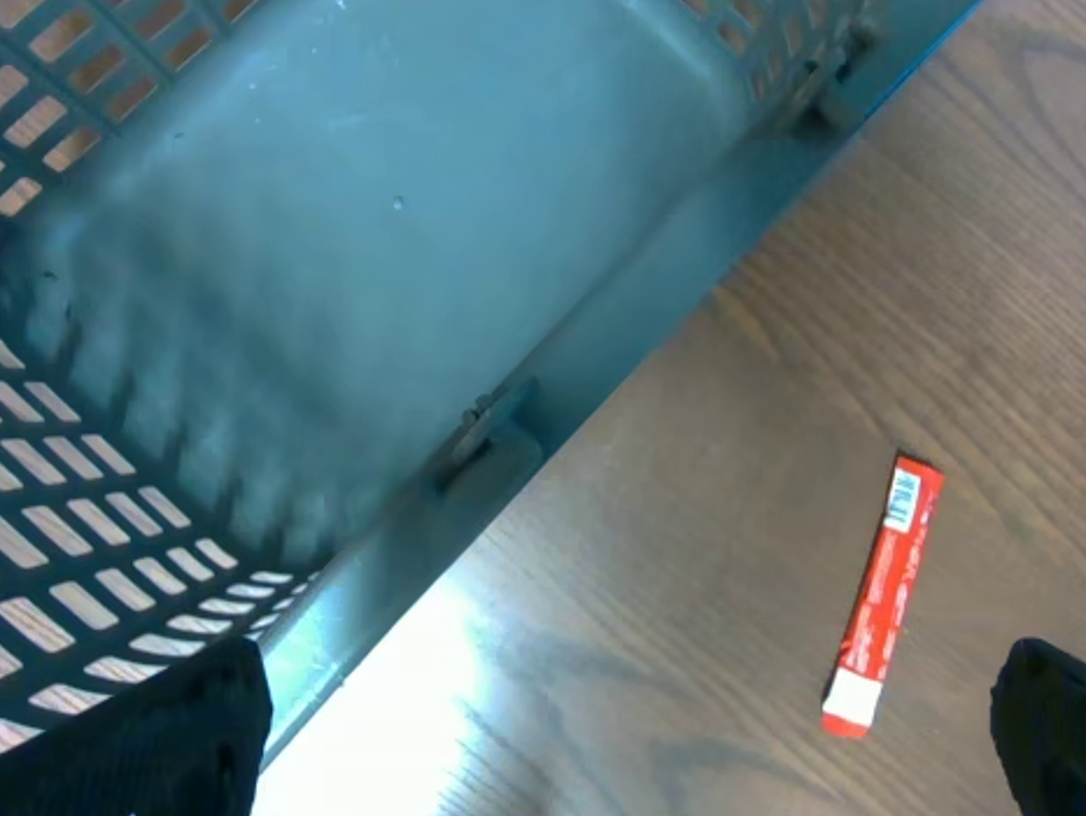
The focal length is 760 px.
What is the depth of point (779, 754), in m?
0.418
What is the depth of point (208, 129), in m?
0.409
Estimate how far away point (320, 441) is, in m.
0.403
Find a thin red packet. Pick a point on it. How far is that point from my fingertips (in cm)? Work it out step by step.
Where the fingertips would meet: at (620, 679), depth ≈ 9.5 cm
Thin red packet: at (868, 644), depth ≈ 42.5 cm
Ahead = object depth − fingertip depth = 42.5 − 9.5 = 33.0 cm
Right of the fingertips ≈ 13.6 cm
Down from the fingertips ≈ 9.7 cm
Straight-line distance = √(ahead² + right² + down²) = √(33.0² + 13.6² + 9.7²) = 37.0 cm
